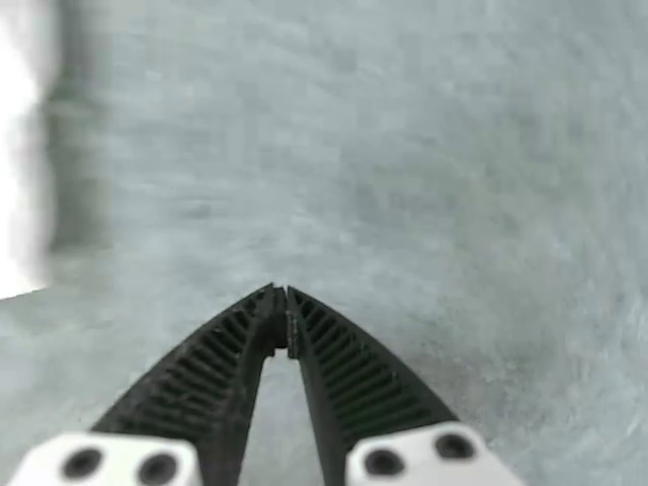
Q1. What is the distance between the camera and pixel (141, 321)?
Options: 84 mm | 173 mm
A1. 173 mm

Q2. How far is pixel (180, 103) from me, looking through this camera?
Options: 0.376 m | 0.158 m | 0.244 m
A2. 0.158 m

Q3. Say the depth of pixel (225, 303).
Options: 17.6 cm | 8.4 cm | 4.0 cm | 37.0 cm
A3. 17.6 cm

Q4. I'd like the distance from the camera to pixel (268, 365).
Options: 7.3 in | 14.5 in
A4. 7.3 in

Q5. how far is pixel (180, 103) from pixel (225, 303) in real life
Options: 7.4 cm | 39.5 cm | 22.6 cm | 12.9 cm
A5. 7.4 cm

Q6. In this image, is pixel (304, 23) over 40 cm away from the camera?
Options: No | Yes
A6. No

